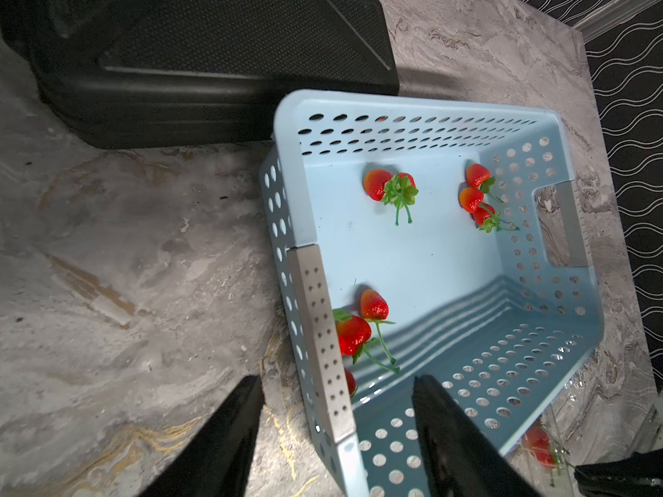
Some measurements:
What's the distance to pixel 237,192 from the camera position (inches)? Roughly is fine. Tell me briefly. Close to 7 inches.
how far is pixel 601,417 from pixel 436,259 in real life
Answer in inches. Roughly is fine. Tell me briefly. Looks like 17 inches.
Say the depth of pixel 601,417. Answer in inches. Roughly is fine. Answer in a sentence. The camera is 17 inches from pixel 601,417.
